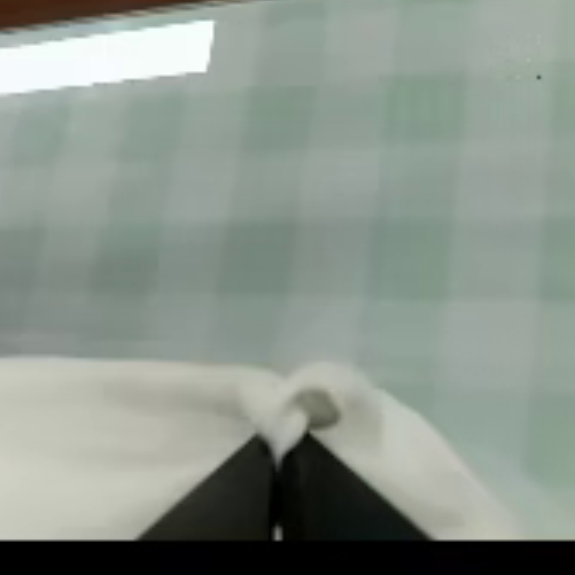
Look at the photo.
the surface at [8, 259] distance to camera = 47.7 centimeters.
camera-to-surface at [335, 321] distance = 38.5 centimeters.
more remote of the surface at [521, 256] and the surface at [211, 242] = The surface at [211, 242].
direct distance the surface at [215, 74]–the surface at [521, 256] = 20.8 centimeters.
